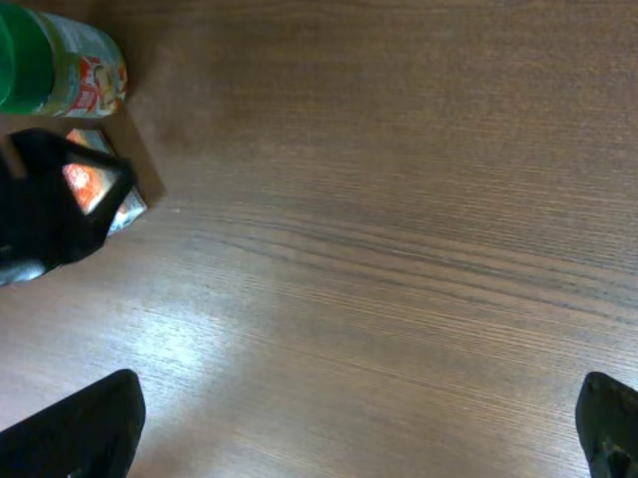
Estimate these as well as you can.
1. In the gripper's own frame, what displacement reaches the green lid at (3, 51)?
Move 8.3 inches to the left, 2.6 inches up and 8.0 inches forward.
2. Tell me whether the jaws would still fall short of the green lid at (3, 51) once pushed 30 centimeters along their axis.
No
